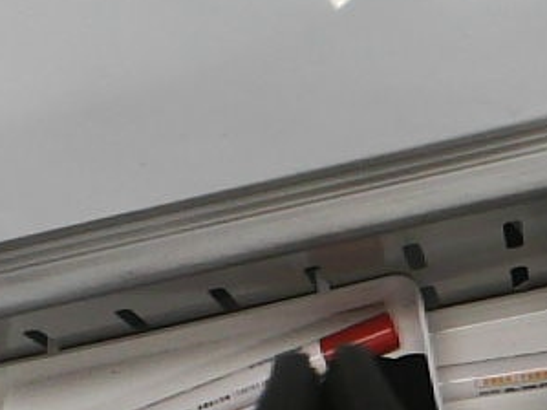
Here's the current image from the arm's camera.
As far as I can tell, point (x=11, y=240) is twenty-four centimetres from the camera.
As far as I can tell, point (x=392, y=183) is twenty-two centimetres from the camera.
As far as I can tell, point (x=487, y=363) is thirty-eight centimetres from the camera.
As far as I can tell, point (x=520, y=328) is thirty-eight centimetres from the camera.
As far as I can tell, point (x=516, y=90) is twenty-one centimetres from the camera.
As far as I can tell, point (x=408, y=361) is thirty-five centimetres from the camera.
The estimated depth of point (x=247, y=123) from the camera is twenty-two centimetres.
Measured point to point, point (x=520, y=328) and point (x=516, y=90) are nineteen centimetres apart.
